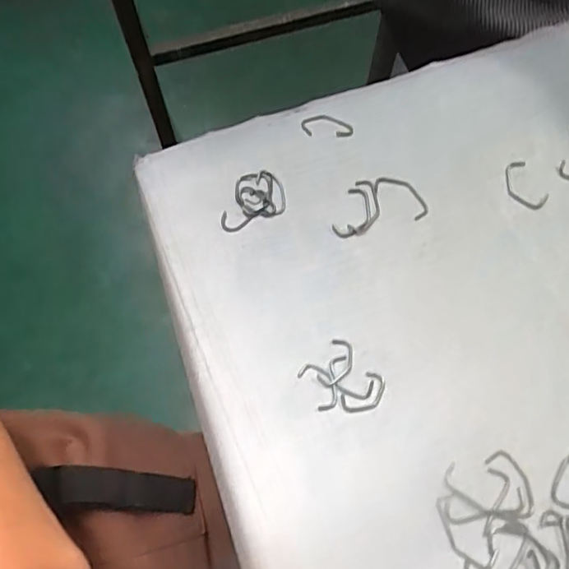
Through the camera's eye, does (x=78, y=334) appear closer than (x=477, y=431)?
No

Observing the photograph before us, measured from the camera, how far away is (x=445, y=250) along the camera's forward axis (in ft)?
1.186

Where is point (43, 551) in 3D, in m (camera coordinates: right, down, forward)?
(-0.098, 0.109, 0.221)

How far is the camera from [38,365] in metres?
1.155

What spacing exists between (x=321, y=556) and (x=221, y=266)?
18.3 centimetres

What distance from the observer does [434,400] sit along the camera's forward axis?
323 mm

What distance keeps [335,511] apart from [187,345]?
13.2 cm

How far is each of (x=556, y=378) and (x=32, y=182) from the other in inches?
54.87

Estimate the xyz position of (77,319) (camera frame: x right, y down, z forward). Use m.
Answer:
(-0.475, 0.080, 1.248)

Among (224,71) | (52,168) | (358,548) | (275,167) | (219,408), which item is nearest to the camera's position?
(358,548)

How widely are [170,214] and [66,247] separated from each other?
109.2cm

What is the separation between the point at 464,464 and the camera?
0.306m

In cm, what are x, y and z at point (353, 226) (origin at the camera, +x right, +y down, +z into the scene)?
(4.7, -4.0, 37.2)

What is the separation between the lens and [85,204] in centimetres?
138.9

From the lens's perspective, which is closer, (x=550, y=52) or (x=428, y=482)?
(x=428, y=482)

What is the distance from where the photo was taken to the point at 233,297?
13.92 inches

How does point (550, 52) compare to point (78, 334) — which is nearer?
point (550, 52)

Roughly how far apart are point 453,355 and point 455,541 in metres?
0.104

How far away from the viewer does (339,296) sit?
35.1 cm

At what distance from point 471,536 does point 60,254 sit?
1266mm

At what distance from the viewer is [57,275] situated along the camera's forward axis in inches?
51.69

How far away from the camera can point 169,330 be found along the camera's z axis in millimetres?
1199

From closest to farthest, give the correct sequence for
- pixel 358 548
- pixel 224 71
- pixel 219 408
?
pixel 358 548 < pixel 219 408 < pixel 224 71
